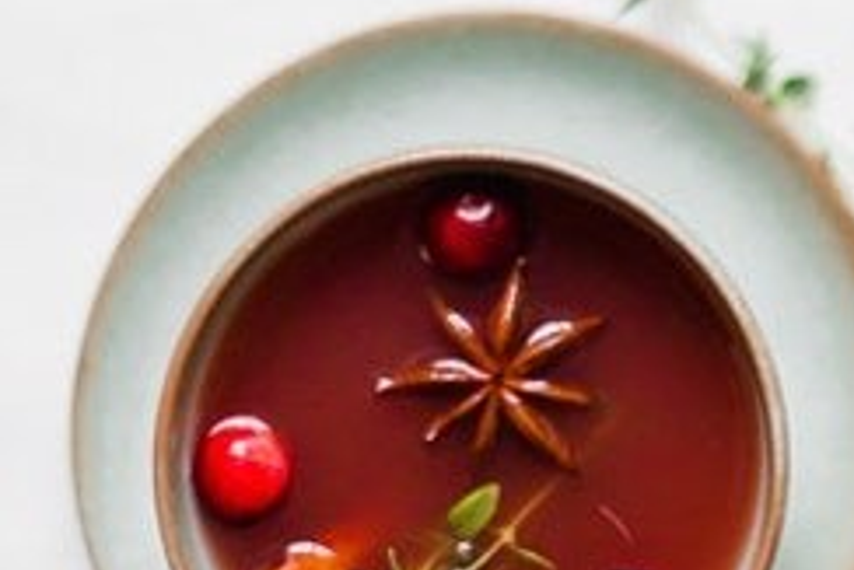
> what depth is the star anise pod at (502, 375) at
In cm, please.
roughly 76.4 cm
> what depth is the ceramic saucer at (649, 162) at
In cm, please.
roughly 80.0 cm
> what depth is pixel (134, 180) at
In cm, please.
roughly 81.5 cm
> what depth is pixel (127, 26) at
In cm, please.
roughly 81.7 cm
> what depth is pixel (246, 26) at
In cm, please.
roughly 81.7 cm
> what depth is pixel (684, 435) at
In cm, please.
roughly 77.4 cm
